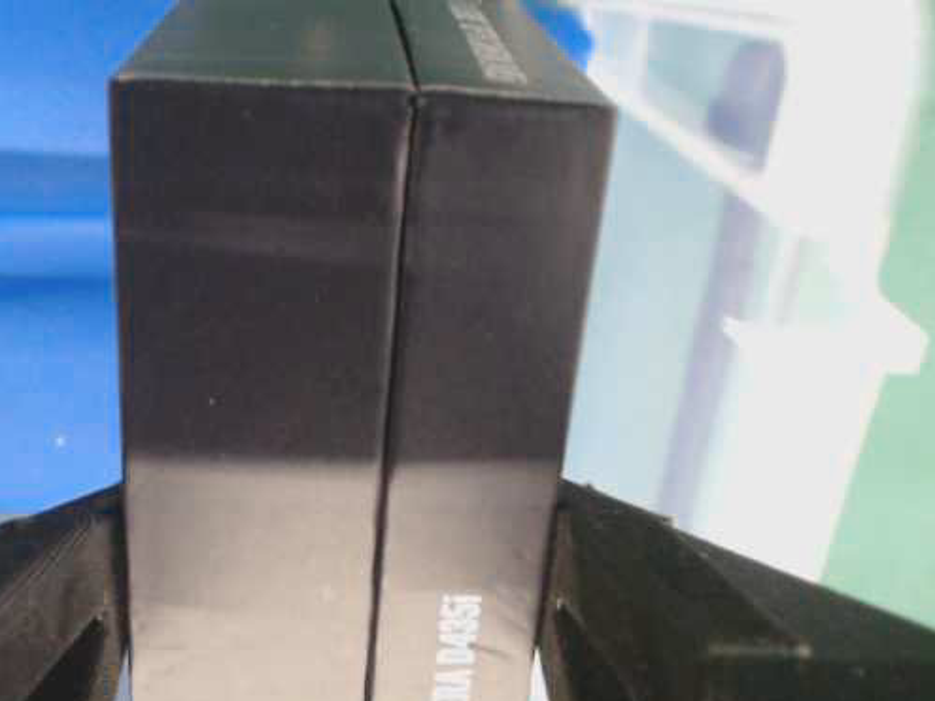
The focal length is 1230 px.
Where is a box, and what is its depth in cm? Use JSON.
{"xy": [356, 378], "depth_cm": 13.5}
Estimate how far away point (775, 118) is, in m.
0.182
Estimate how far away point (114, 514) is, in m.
0.142
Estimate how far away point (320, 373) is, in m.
0.135
